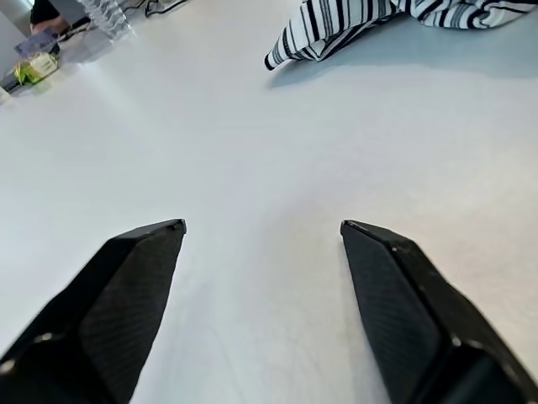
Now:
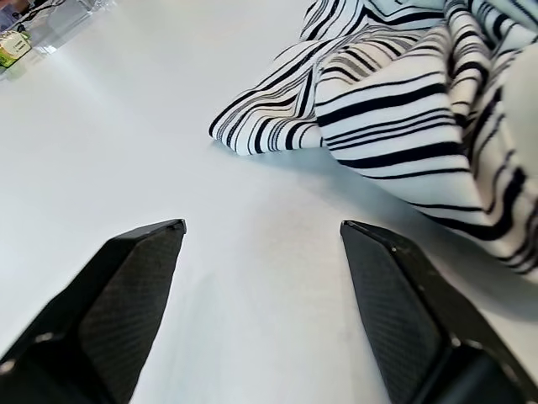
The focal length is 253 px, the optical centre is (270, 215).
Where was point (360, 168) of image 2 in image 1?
moved
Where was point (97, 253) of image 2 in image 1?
on the gripper
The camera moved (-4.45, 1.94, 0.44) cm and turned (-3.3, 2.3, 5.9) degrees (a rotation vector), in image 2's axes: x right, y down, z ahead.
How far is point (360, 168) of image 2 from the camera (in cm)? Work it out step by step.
Same point in image 1: it moved, so can't triangulate
Depth by eye ≈ 9.8 cm
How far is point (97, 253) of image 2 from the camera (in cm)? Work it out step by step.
Same point in image 1: it moves with the camera, so can't triangulate
Depth by eye ≈ 6.5 cm
